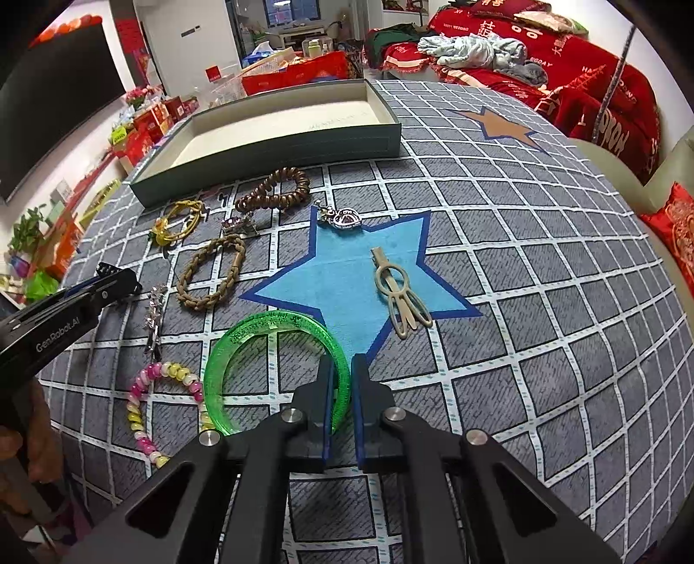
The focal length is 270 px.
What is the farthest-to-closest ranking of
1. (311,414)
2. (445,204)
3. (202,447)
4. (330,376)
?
(445,204) > (330,376) > (311,414) > (202,447)

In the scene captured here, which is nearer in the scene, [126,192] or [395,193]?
[395,193]

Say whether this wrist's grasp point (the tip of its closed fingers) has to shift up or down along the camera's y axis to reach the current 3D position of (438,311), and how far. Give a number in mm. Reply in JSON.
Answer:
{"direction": "up", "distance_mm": 28}

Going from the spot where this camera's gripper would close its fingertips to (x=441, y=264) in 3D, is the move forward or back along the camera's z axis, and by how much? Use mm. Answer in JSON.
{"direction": "forward", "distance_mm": 28}

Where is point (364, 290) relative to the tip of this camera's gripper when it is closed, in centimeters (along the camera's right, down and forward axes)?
(1.3, -4.0, 2.3)

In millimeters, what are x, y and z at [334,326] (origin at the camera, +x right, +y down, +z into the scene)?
(-3, 16, 142)

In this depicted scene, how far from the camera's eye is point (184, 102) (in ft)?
6.879

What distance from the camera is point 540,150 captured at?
0.785 feet

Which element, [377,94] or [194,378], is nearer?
[194,378]

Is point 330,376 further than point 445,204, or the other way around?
point 445,204

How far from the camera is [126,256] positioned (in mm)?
197

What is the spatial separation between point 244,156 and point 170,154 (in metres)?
0.179

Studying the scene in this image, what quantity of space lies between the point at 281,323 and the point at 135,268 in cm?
16.2

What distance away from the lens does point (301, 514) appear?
0.091 meters

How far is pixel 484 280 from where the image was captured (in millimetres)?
148

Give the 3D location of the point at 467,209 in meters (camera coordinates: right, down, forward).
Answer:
(0.098, -0.067, 0.181)

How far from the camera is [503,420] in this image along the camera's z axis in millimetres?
105

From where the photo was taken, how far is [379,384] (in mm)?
97

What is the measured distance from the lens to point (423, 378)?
0.123 metres

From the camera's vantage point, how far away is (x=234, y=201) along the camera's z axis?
0.210 metres

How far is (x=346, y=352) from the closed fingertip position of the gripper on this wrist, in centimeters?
1.0

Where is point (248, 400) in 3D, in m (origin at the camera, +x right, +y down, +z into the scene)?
(-0.047, 0.053, 0.125)

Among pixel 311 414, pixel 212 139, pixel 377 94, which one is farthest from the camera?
pixel 212 139

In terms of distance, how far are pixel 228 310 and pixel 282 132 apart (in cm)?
23.8

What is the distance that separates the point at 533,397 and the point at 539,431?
0.020m

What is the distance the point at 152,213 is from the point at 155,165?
0.086 m

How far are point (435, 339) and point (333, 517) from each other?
0.103 metres
